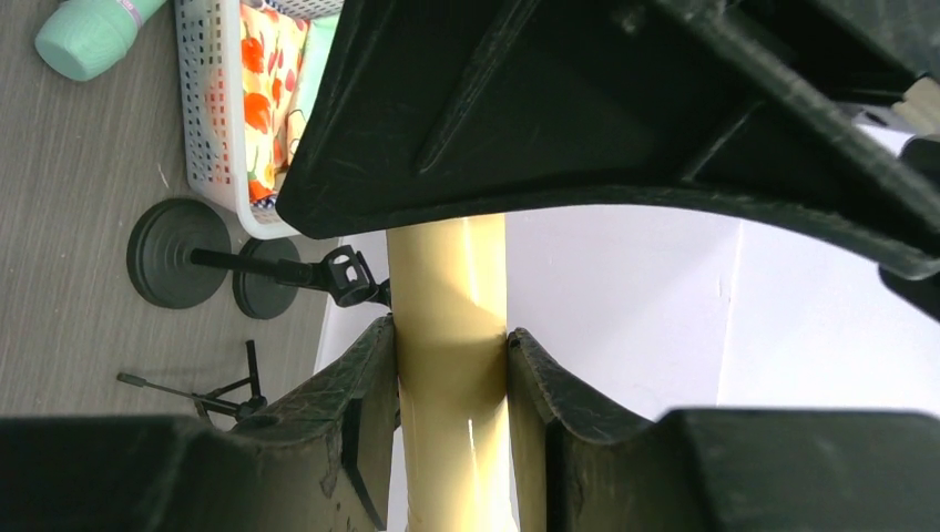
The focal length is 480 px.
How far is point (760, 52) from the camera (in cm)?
6.8
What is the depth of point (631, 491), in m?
0.046
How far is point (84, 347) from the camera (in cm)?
40.8
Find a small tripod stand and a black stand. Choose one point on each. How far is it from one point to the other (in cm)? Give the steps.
Small tripod stand: at (206, 401), depth: about 51.2 cm
Black stand: at (181, 257), depth: about 46.4 cm
Difference in the image plane: about 15.3 cm
Depth difference = 51.2 - 46.4 = 4.8 cm
Total distance = sqrt(difference in the image plane^2 + depth difference^2) = sqrt(15.3^2 + 4.8^2) = 16.0 cm
